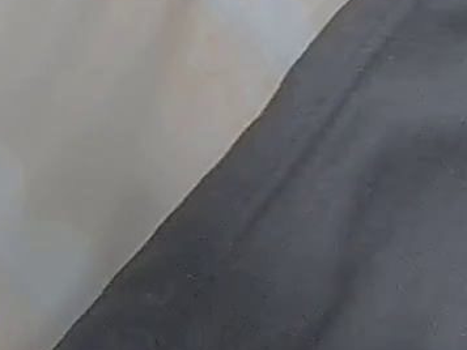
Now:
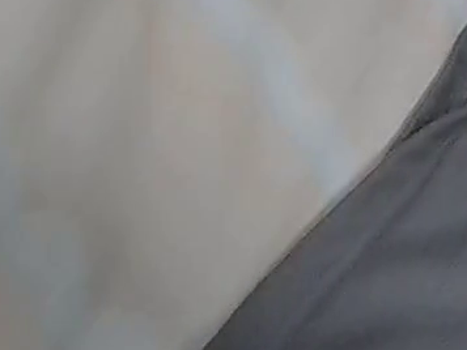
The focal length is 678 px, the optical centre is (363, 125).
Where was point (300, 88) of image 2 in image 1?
out of view
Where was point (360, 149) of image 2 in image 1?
out of view
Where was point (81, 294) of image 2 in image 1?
out of view
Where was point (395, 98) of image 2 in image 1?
out of view
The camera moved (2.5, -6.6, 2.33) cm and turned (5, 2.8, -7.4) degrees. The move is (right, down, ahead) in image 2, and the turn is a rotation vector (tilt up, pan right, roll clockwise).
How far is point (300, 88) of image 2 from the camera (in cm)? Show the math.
Same point in image 1: out of view, so can't triangulate
Estimated depth ≈ 18.1 cm
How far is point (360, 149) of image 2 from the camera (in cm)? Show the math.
Same point in image 1: out of view, so can't triangulate
Estimated depth ≈ 19.0 cm
